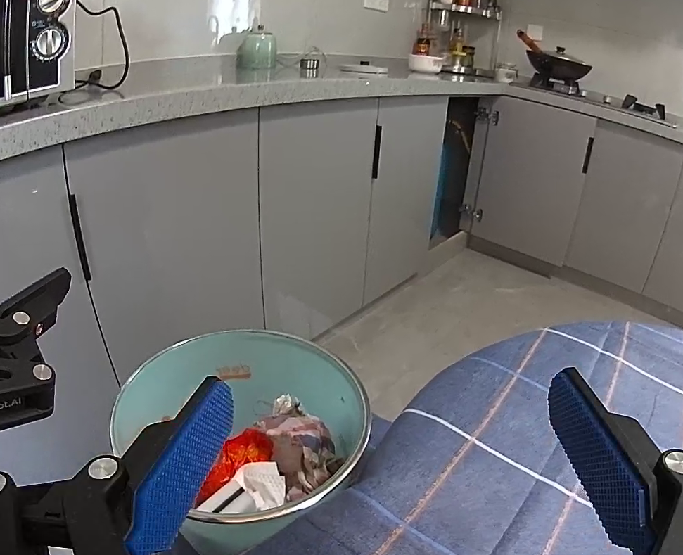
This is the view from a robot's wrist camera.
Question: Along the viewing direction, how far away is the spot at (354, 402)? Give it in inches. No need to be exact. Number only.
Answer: 14

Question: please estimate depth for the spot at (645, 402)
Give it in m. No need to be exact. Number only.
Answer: 0.33

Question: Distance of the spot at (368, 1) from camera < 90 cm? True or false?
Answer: False.

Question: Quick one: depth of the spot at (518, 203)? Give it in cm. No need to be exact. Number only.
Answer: 174

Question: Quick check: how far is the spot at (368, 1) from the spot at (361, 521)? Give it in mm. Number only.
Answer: 1945

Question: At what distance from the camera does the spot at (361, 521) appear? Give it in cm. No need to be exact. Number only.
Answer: 24

